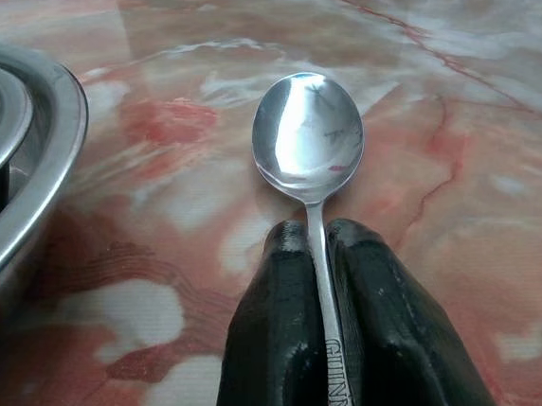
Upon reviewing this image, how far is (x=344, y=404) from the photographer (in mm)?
69

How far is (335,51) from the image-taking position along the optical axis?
0.25 m

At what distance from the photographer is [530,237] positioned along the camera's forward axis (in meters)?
0.12

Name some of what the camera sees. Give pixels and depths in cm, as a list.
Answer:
- steel spoon [308, 137]: 13.9 cm

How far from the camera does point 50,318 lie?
0.353 feet

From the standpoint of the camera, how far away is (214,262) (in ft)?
0.40

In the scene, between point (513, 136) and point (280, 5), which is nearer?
point (513, 136)

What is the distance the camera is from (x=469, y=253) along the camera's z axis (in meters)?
0.12

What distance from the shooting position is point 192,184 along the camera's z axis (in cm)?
14.9

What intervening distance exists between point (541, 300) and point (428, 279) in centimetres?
3.1

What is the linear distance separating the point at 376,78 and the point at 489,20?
169mm

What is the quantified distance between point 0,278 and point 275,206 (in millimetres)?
85

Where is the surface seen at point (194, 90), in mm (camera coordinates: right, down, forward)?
(-42, -62, 211)

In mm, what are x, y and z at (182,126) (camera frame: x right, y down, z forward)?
(-42, -36, 183)

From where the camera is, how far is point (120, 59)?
24.7cm

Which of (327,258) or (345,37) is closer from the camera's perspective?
(327,258)

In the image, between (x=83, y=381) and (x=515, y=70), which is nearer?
(x=83, y=381)

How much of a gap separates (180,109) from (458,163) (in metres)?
0.13
